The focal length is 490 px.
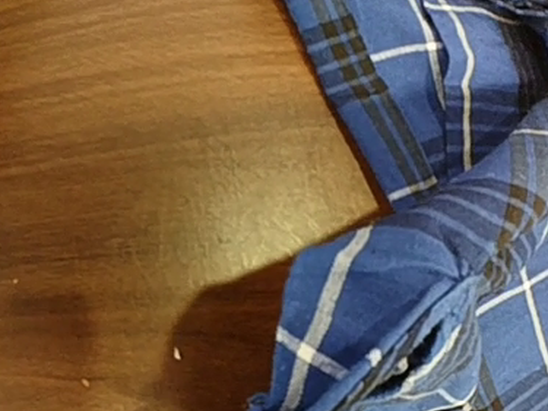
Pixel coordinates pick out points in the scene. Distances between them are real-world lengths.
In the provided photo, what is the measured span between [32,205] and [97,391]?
0.257 feet

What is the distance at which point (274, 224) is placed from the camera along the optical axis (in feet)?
0.656

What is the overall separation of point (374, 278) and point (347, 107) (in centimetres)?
11.0

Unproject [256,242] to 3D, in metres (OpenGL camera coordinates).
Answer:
(-0.007, -0.015, -0.197)

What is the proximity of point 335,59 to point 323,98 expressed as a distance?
0.019 m

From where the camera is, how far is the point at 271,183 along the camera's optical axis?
20.3 centimetres

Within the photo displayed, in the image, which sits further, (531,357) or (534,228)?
(531,357)

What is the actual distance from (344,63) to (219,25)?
0.058 meters

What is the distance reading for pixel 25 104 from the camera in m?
0.188

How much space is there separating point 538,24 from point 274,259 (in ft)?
0.571

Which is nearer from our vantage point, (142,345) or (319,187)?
(142,345)

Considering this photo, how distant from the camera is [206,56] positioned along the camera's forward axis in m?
0.208

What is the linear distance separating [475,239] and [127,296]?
0.129 meters

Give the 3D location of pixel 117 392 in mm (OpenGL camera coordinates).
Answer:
(-61, -72, -174)

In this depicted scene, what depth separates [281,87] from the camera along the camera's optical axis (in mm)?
212

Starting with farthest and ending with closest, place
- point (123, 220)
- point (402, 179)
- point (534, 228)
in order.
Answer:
1. point (402, 179)
2. point (123, 220)
3. point (534, 228)

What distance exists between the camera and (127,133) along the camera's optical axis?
0.639 ft

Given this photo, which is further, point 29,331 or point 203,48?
point 203,48

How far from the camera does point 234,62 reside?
21.0cm

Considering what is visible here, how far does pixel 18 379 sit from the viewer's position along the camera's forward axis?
0.167 m

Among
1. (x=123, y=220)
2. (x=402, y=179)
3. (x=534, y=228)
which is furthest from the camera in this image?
(x=402, y=179)

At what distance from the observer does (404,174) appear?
0.684 ft

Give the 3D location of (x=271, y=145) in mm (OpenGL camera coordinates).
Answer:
(-1, 25, -206)
